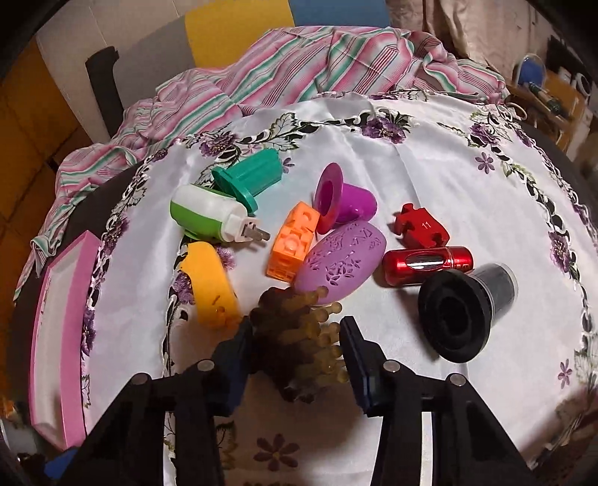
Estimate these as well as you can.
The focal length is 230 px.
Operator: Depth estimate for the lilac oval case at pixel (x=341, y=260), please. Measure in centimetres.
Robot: 14.3 centimetres, roughly.
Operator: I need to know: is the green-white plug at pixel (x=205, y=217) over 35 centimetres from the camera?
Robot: no
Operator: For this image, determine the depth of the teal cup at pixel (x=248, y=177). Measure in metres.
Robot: Its depth is about 0.195 metres.
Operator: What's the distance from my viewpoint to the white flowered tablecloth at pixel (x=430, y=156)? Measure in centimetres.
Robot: Depth: 22.0 centimetres.
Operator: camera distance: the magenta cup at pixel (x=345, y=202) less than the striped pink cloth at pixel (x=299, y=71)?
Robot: yes
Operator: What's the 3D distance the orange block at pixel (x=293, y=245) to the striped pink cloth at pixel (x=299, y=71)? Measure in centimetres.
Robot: I get 51.7 centimetres.
